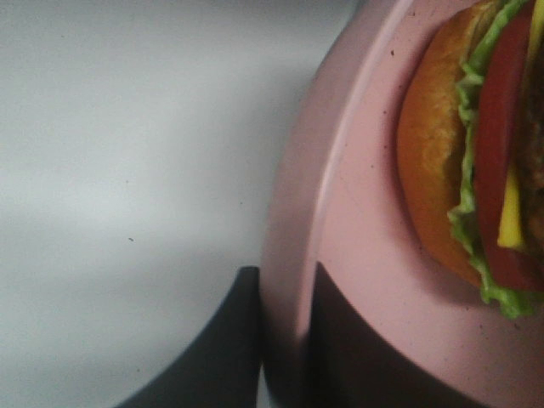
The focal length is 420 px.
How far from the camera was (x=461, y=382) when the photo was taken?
0.159m

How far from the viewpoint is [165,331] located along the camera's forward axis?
0.220 metres

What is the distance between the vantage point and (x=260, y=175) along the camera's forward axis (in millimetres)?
232

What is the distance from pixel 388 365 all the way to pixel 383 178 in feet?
0.249

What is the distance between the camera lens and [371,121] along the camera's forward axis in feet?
0.440

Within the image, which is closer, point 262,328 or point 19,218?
point 262,328

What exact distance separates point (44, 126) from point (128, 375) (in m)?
0.127

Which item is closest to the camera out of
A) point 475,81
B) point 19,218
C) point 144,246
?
point 475,81

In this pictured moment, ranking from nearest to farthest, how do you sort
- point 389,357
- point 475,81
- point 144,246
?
point 389,357
point 475,81
point 144,246

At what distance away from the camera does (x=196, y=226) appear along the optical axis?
217 millimetres

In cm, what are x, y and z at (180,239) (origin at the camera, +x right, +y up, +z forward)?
(-4.6, -2.5, 21.3)

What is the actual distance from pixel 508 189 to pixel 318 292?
0.059 meters

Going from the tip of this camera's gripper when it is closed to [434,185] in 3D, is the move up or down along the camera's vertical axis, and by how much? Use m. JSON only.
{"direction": "up", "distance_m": 0.032}

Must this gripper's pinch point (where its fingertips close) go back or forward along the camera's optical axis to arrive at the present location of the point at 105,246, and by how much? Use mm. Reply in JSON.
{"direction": "forward", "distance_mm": 72}

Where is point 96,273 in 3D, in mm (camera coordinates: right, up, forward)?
(-79, -38, 193)

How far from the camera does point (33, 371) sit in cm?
18.7

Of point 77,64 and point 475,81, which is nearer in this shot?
point 475,81

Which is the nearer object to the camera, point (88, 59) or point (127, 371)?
point (88, 59)

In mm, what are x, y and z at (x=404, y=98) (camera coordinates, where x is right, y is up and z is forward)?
(43, 30, 140)

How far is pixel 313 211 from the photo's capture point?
8.3 centimetres

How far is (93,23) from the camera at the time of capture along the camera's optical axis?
0.566 feet

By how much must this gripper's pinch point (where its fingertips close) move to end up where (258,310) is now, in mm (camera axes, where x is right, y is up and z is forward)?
(-3, 4, -25)

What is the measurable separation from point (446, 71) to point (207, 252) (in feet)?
0.475

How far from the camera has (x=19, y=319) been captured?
17.9cm

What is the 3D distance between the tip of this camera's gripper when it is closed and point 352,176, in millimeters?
45

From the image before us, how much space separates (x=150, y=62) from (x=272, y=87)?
0.066 m

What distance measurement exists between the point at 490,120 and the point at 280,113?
12.8 cm
